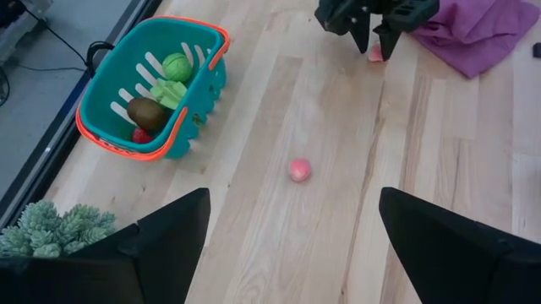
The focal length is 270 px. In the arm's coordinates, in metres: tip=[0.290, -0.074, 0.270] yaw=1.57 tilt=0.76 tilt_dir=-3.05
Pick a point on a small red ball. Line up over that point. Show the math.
Small red ball: pixel (299, 165)
Spot straight below the gripper: (299, 252)
Gap right in the picture ≈ 0.004 m
Gap up in the picture ≈ 0.113 m
Picture right, in the arm's axes = (cos(yaw), sin(yaw)) = (cos(1.57), sin(1.57)) = (0.001, 1.000)
Picture up, in the arm's axes = (-sin(yaw), cos(yaw)) = (-1.000, 0.001)
Move = gap right × picture right + gap up × picture up = 0.004 × (0.001, 1.000) + 0.113 × (-1.000, 0.001) = (-0.113, 0.004) m
Target = tip + move = (0.290, -0.074) + (-0.113, 0.004) = (0.177, -0.070) m
Length of the move = √((-0.113)² + 0.004²) = 0.113 m
Lined up before moving (within 0.02 m)? 0.113 ≥ 0.02, so no
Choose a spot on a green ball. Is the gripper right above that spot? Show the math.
Green ball: pixel (177, 67)
Spot straight below the gripper: (299, 252)
Gap right in the picture ≈ -0.195 m
Gap up in the picture ≈ 0.298 m
Picture right, in the arm's axes = (cos(yaw), sin(yaw)) = (cos(1.57), sin(1.57)) = (0.001, 1.000)
Picture up, in the arm's axes = (-sin(yaw), cos(yaw)) = (-1.000, 0.001)
Move = gap right × picture right + gap up × picture up = -0.195 × (0.001, 1.000) + 0.298 × (-1.000, 0.001) = (-0.298, -0.195) m
Target = tip + move = (0.290, -0.074) + (-0.298, -0.195) = (-0.008, -0.269) m
Length of the move = √((-0.298)² + (-0.195)²) = 0.356 m
Lined up (within 0.02 m)? 0.356 ≥ 0.02, so no
